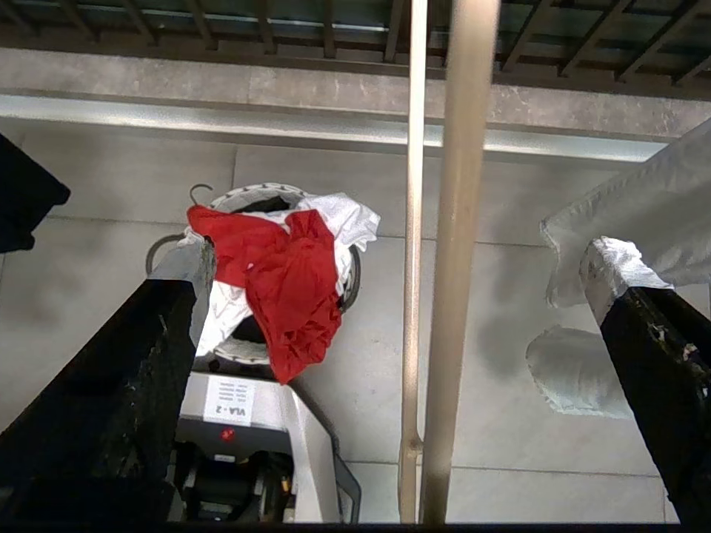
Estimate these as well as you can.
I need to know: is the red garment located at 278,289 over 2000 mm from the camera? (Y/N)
N.
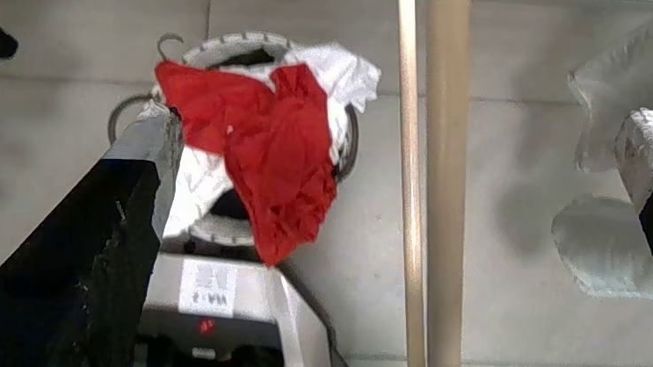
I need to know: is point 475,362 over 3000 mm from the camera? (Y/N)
N.
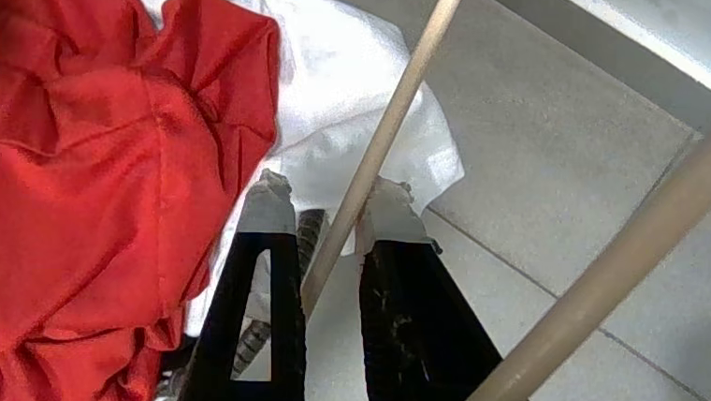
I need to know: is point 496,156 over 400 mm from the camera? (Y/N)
Y.
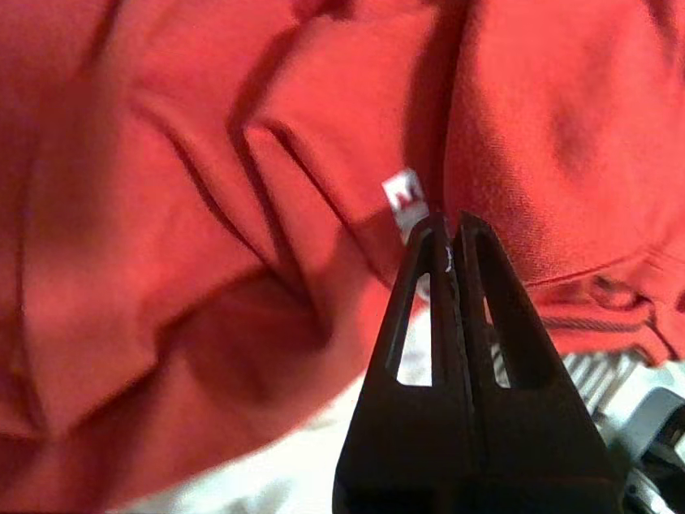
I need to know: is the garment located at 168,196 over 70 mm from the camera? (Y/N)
Y.
